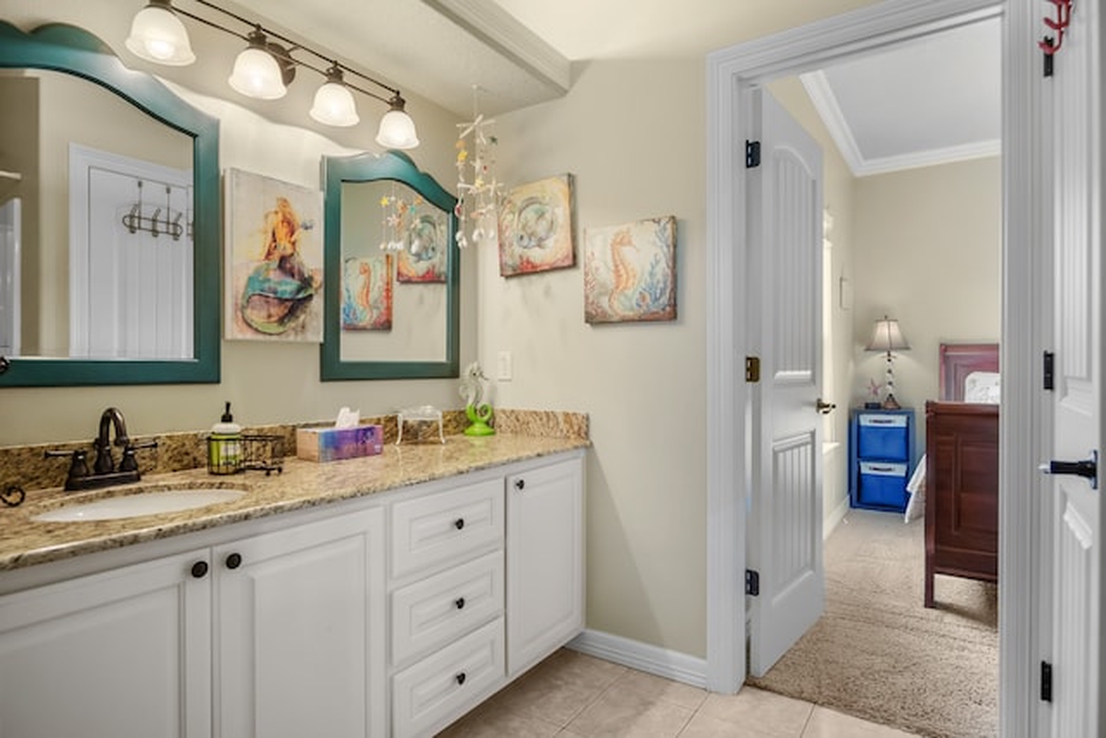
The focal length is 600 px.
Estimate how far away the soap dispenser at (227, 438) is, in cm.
164.6
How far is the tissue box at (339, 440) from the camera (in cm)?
188.2
